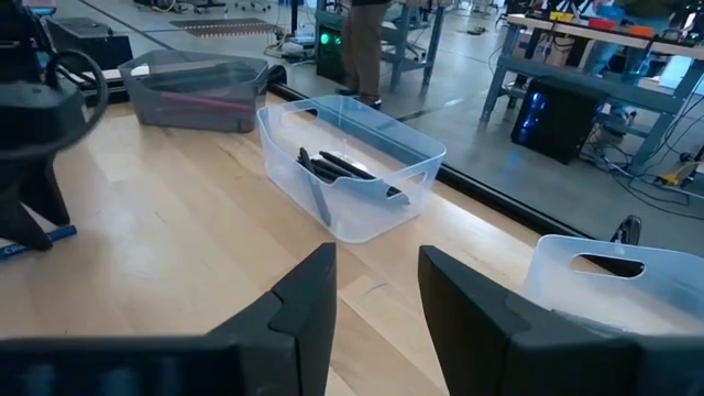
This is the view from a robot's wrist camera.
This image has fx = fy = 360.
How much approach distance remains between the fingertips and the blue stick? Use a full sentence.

The fingertips would come level with the blue stick after a forward move of 205mm.

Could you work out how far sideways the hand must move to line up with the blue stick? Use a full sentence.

The left-right offset of the blue stick with respect to the end effector is 277mm to the left.

